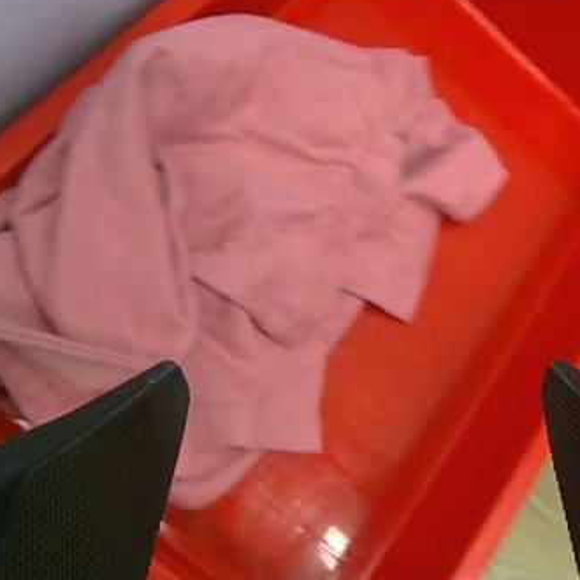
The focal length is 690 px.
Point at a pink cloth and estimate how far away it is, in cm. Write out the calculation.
Pixel: (253, 178)
Endpoints: (47, 146), (289, 450)
Size in the image = sqrt((289 - 47)^2 + (450 - 146)^2) = 389 px
Real size ≈ 18.8 cm
Distance from the camera = focal length * real size / size in the image = 690 * 18.8 / 389 = 33.3 cm
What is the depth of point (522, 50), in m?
0.496
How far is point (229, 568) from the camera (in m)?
0.351
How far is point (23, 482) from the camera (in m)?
0.086
